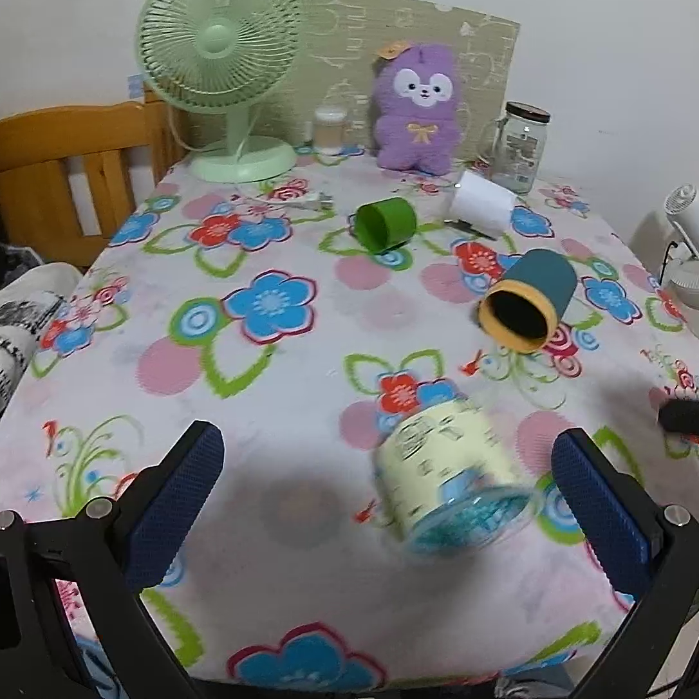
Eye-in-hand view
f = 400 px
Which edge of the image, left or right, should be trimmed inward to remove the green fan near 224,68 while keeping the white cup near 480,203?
left

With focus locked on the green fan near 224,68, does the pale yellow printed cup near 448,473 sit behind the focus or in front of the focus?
in front of the focus

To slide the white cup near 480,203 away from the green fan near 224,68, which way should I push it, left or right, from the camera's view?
right

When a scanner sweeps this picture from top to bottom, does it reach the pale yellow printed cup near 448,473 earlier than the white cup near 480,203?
no

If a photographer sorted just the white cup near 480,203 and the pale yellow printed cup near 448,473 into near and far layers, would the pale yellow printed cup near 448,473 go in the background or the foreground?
the foreground

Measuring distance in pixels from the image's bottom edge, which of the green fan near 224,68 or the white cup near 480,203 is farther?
the green fan

